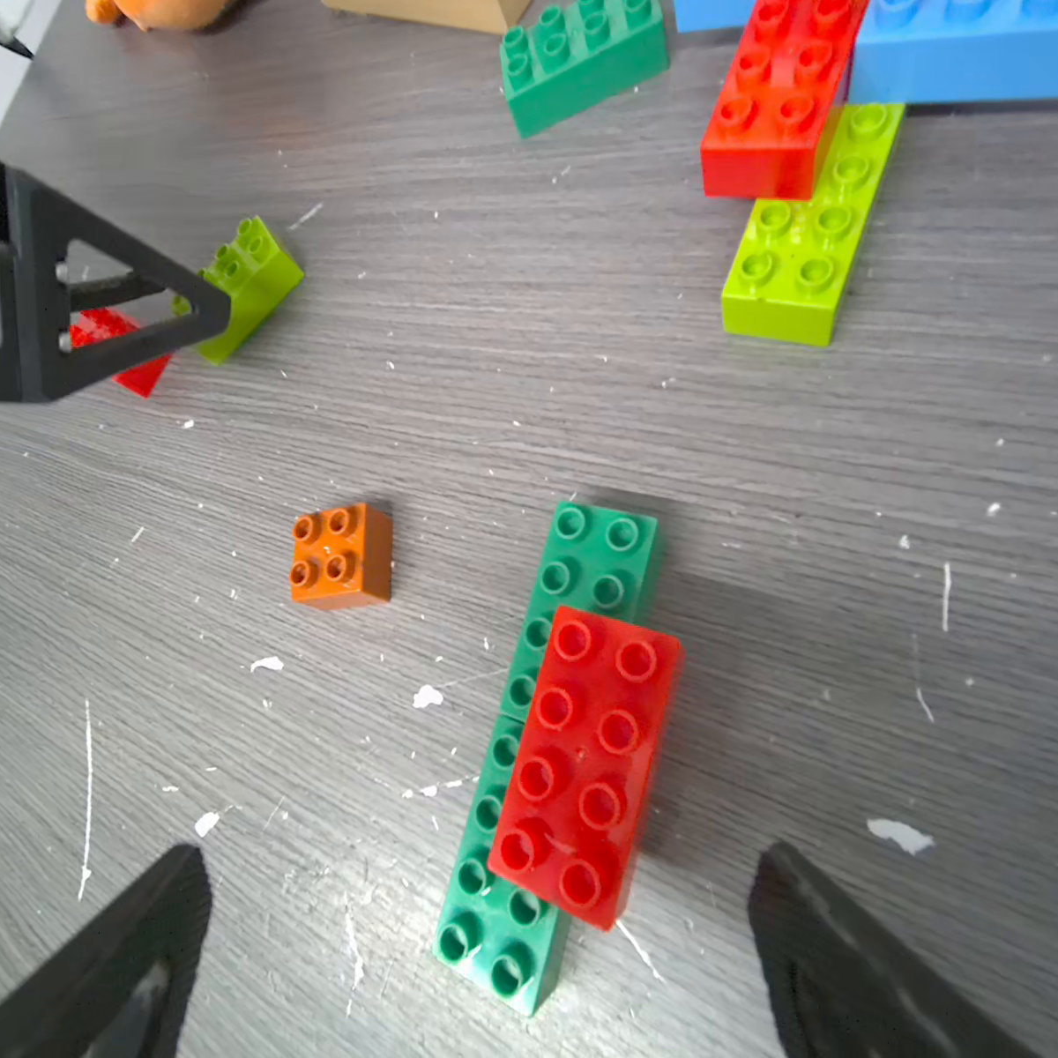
Ignore everything else; how wide is the orange-brown square brick located at (341, 541) in m? No need to be exact.
Answer: 0.04 m.
Depth check: which is nearer the camera, the green brick located at (794, 262) or the red lego brick located at (570, 824)?
Answer: The red lego brick.
Give your best guess for how wide the red lego brick located at (570, 824) is. Use m. No need to be exact.
Answer: 0.03 m.
Say the depth of the orange-brown square brick located at (341, 541). Use m. No need to be exact.
Answer: 0.22 m.
distance the red lego brick located at (570, 824) and the orange-brown square brick located at (341, 541)
Use m. No need to be exact.
Answer: 0.12 m.
